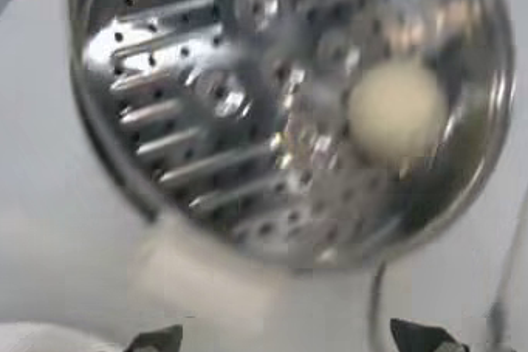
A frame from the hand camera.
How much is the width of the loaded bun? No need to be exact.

3 inches, roughly.

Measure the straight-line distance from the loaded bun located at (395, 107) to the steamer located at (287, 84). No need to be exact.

3 inches or so.

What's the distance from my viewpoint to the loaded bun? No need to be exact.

I'd say 14 inches.

